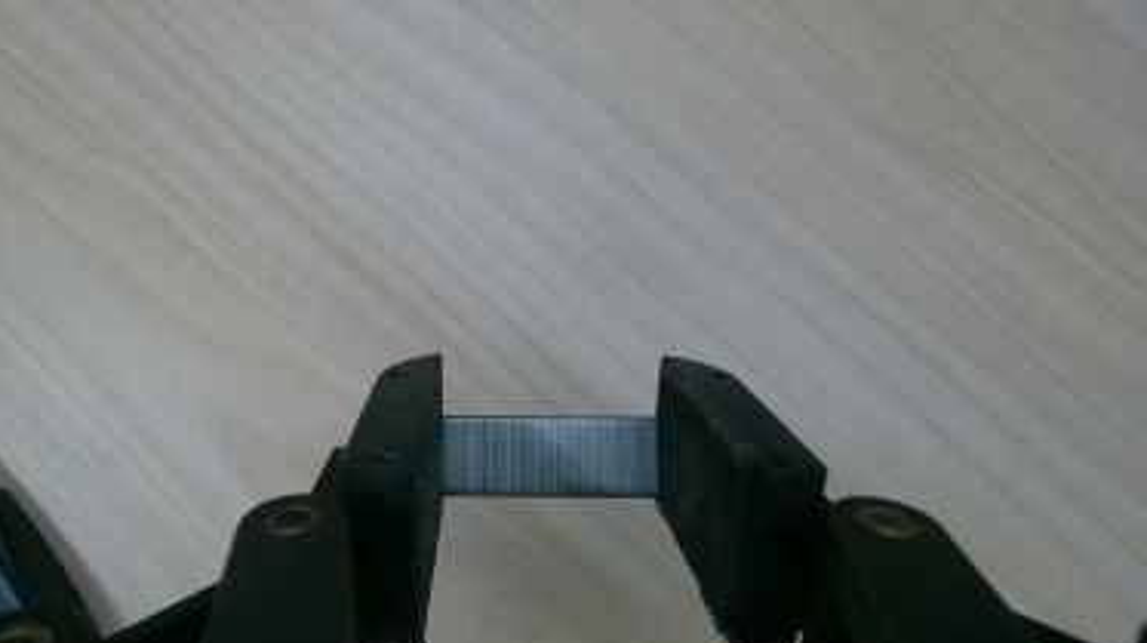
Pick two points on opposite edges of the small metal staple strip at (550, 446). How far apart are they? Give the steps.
Actual size ≈ 1.1 cm
Edge pixels: (550, 419), (550, 496)
Size in pixels = 496 - 419 = 77 px
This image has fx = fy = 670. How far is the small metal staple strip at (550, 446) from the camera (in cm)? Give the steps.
Distance = focal length * actual size / size in pixels = 670 * 1.1 / 77 = 9.6 cm
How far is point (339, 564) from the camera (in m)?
0.061
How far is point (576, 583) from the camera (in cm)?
15.4
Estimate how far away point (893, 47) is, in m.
0.172
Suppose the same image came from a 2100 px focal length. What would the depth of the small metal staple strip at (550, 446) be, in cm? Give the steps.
Distance = focal length * actual size / size in pixels = 2100 * 1.1 / 77 = 30.0 cm
